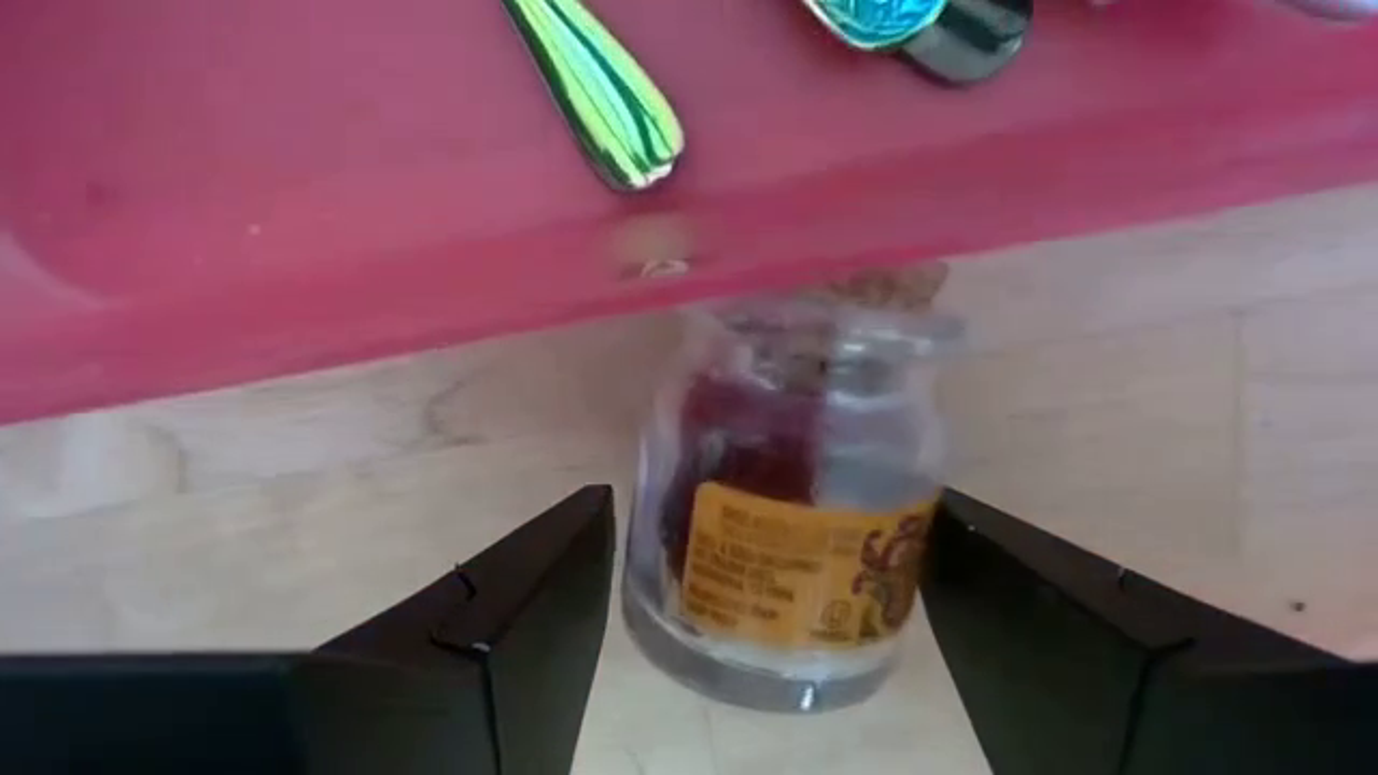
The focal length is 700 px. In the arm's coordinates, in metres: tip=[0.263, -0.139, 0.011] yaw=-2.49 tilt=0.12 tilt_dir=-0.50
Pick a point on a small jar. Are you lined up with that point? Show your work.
Small jar: at (786, 528)
Going straight down, the gripper lands at: (758, 512)
Offset right in the picture ≈ 0.002 m
Offset up in the picture ≈ 0.009 m (measured in the arm's xy plane; from this camera angle, the point appears below the landing spot)
Picture right, in the arm's axes = (cos(yaw), sin(yaw)) = (cos(-2.49), sin(-2.49)) = (-0.795, -0.606)
Picture up, in the arm's axes = (-sin(yaw), cos(yaw)) = (0.606, -0.795)
Move = offset right × picture right + offset up × picture up = 0.002 × (-0.795, -0.606) + 0.009 × (0.606, -0.795) = (0.004, -0.008) m
Goal = tip + move = (0.263, -0.139) + (0.004, -0.008) = (0.267, -0.147) m
Length of the move = √(0.004² + (-0.008)²) = 0.009 m
Lined up (within 0.02 m)? 0.009 < 0.02, so yes
